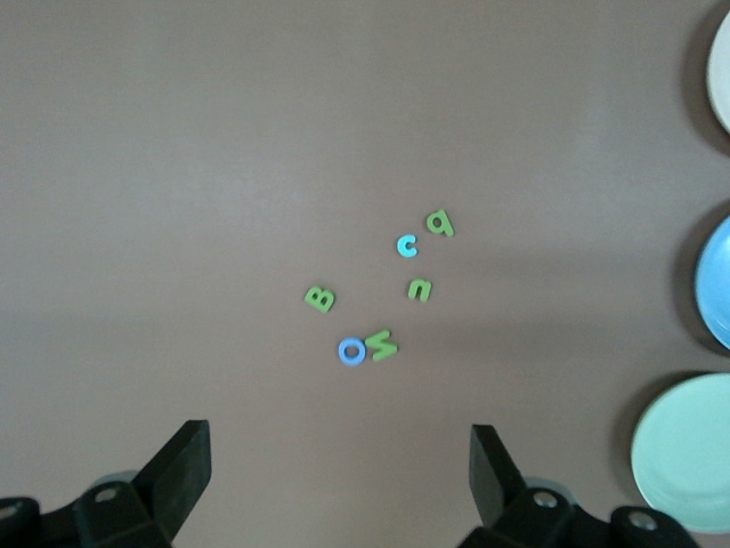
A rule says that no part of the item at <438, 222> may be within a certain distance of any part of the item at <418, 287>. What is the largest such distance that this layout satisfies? About 2.1 inches
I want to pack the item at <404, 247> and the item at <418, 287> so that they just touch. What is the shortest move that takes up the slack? About 1.1 inches
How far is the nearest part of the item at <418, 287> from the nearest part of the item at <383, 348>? About 1.8 inches
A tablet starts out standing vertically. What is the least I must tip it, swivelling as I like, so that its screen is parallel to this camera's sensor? About 83°
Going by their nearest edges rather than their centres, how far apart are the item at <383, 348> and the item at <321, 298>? About 2.2 inches
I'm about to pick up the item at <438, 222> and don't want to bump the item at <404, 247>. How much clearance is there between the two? About 0.7 inches
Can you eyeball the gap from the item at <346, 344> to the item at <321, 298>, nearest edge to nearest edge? About 1.6 inches
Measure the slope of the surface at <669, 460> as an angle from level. About 0°
